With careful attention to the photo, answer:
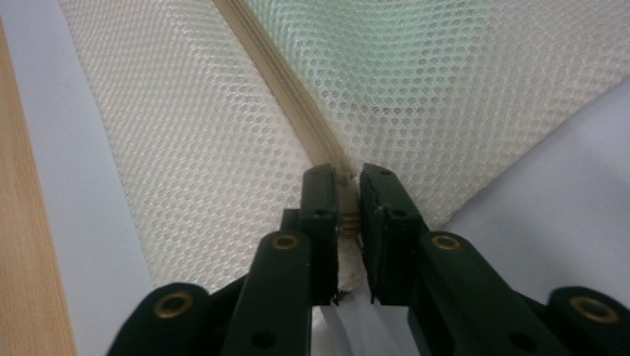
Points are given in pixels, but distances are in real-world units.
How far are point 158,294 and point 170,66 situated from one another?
0.137 meters

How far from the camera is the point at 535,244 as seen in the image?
0.377 ft

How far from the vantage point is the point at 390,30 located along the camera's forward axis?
0.146 m

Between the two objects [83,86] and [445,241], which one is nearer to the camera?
[445,241]

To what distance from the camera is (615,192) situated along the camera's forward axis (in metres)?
0.116

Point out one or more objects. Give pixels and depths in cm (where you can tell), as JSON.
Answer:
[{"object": "mesh bag", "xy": [459, 89]}, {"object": "zipper", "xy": [297, 111], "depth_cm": 12.4}]

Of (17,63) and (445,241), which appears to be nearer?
(445,241)

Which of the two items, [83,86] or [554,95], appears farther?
[83,86]

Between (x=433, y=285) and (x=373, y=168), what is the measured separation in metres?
0.044

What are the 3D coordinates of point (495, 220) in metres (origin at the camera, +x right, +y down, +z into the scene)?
(0.068, 0.016, 0.120)

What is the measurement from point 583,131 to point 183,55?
0.179 metres

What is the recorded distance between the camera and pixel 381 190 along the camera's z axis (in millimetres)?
85

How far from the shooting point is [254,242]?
4.27 inches

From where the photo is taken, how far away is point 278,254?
0.068 meters

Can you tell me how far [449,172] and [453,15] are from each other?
0.078m

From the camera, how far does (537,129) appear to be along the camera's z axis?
4.84 inches

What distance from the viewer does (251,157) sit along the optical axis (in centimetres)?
12.3

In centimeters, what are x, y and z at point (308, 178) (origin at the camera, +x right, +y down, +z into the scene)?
(-0.2, 0.0, 9.5)
